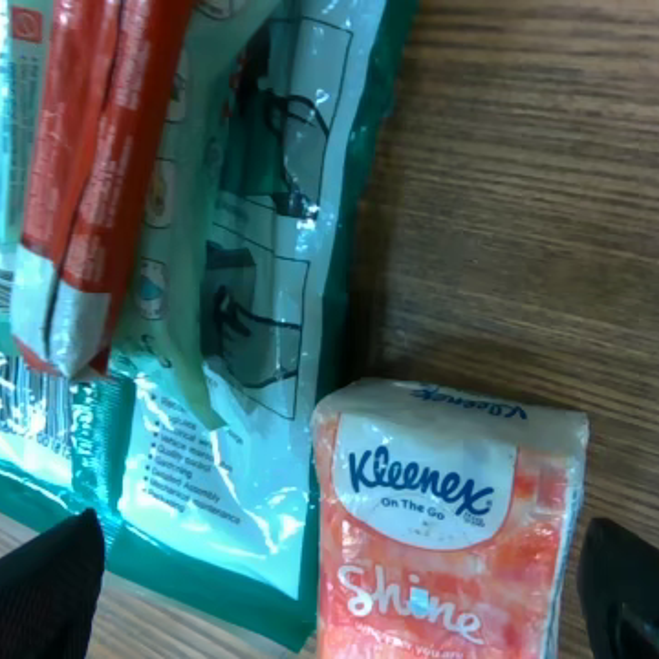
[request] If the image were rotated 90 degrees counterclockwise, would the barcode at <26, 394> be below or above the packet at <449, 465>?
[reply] below
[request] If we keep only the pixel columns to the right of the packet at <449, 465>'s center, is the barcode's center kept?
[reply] no
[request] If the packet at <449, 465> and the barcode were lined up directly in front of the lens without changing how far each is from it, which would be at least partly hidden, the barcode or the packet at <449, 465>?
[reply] the barcode
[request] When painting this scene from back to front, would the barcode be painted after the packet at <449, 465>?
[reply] no
